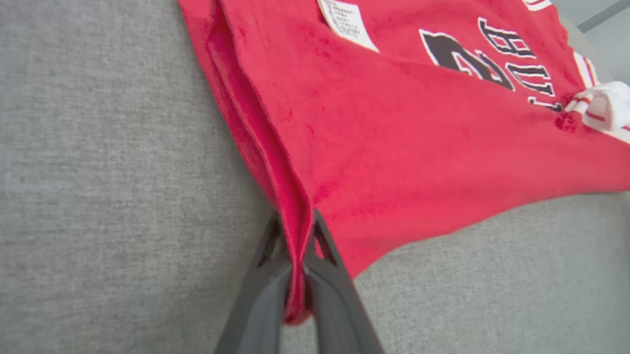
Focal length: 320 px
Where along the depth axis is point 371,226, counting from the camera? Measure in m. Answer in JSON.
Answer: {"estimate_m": 0.132}
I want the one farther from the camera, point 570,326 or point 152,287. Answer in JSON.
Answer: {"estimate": "point 570,326"}
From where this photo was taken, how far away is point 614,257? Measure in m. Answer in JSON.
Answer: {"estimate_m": 0.284}
